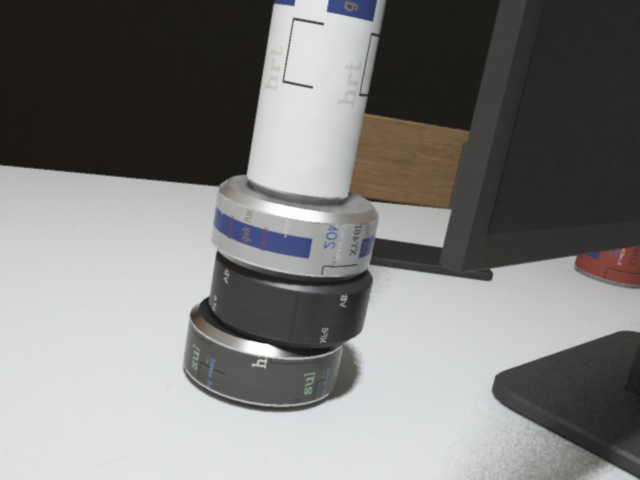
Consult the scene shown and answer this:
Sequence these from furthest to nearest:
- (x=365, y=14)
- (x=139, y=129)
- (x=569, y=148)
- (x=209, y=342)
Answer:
1. (x=139, y=129)
2. (x=209, y=342)
3. (x=365, y=14)
4. (x=569, y=148)

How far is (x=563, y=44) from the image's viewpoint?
0.693 ft

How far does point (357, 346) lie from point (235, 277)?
138 mm

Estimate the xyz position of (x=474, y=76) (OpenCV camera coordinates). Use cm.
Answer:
(76.1, -80.5, 360.9)

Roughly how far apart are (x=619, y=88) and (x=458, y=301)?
37.2 cm

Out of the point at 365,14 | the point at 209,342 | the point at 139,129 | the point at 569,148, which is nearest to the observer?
the point at 569,148

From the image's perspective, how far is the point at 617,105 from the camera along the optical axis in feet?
0.813

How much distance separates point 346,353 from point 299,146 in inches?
6.38

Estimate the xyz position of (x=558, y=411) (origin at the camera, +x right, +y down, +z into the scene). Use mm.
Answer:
(133, 96, 408)

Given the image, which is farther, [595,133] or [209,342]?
[209,342]

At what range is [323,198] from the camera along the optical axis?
14.07 inches

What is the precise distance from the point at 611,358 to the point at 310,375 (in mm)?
248

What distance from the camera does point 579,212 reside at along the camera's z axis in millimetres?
253

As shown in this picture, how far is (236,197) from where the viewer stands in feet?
1.166

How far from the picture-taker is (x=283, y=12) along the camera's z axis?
34.1cm

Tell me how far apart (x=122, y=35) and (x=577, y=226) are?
3.304 m

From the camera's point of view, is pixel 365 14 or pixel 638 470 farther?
pixel 638 470

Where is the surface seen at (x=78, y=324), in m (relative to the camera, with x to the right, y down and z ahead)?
(-0.141, 0.049, 0.428)

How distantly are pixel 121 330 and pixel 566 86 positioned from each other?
30.1 cm

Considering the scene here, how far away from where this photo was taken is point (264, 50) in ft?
11.165

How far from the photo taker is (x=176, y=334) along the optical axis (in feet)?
1.441

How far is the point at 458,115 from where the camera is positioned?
3.652 m

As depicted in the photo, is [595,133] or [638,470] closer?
[595,133]
